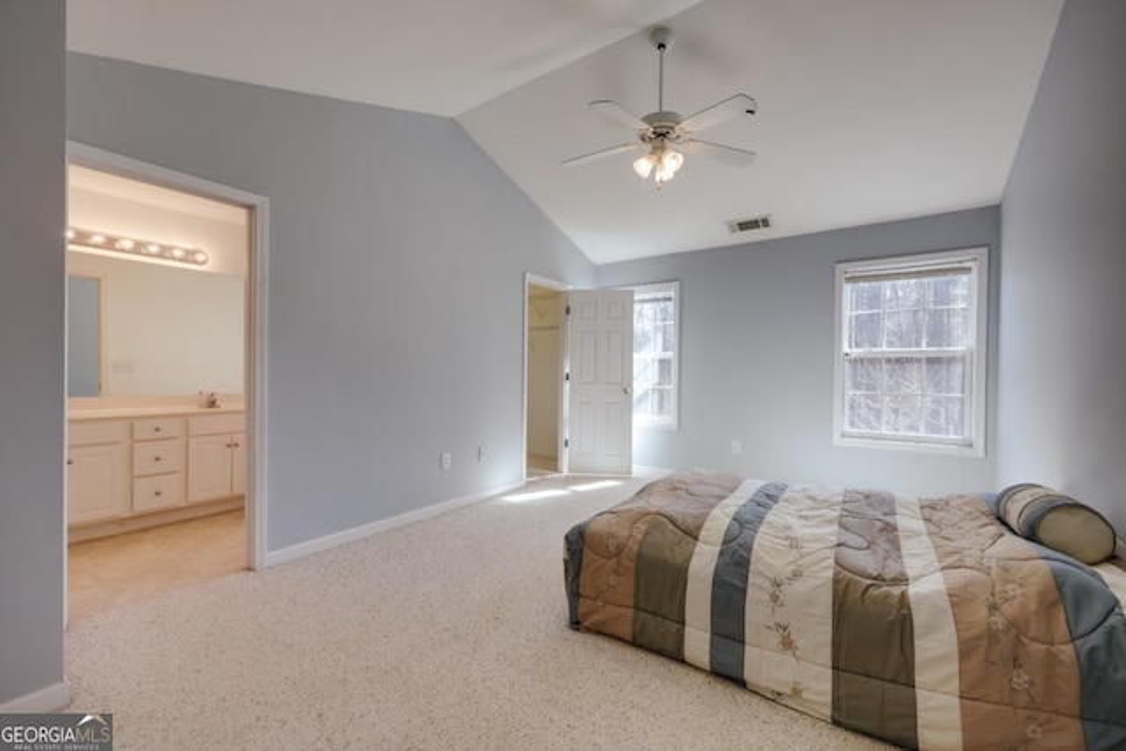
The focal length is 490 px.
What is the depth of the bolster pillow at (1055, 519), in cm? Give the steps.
Edge pixels: (996, 497), (1116, 546)
True span ≈ 43.5 cm
Span in pixels = √((1116 - 996)² + (546 - 497)²) = 130 px
Depth = focal length · true span / span in pixels = 490 · 43.5 / 130 = 164.0 cm
